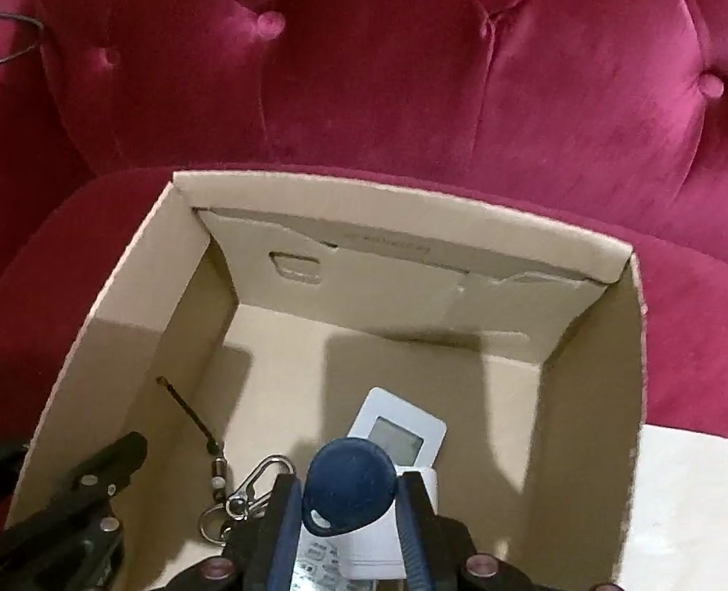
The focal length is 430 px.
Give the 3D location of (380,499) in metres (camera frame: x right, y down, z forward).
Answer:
(0.005, 0.058, 0.114)

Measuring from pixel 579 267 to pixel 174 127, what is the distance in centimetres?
39.1

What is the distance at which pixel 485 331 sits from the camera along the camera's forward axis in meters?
0.233

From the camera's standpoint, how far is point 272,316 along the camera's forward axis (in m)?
0.278

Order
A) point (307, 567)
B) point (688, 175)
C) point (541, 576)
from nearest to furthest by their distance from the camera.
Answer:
point (541, 576) → point (307, 567) → point (688, 175)

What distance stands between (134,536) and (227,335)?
14.0 centimetres

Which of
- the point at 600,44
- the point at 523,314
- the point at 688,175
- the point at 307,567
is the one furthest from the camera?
the point at 688,175

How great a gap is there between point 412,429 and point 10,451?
19.5 centimetres

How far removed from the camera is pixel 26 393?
0.260 meters

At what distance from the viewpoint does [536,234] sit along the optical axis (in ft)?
0.535

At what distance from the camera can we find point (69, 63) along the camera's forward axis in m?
0.343

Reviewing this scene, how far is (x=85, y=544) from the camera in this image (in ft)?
0.316

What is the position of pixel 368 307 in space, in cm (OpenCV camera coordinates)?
(0.2, 0.7, 24.5)

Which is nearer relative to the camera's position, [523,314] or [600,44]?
[523,314]

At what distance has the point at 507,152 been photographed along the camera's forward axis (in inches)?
12.73

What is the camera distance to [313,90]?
332 mm

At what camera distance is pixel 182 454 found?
0.228 meters

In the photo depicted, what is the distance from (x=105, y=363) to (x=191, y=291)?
71 mm

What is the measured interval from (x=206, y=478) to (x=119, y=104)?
1.286 ft

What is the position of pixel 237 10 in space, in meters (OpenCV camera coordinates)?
(-0.100, -0.248, 0.296)

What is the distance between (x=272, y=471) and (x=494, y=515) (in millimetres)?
125

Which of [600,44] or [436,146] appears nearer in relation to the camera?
[600,44]

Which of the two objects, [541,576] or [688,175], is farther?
[688,175]
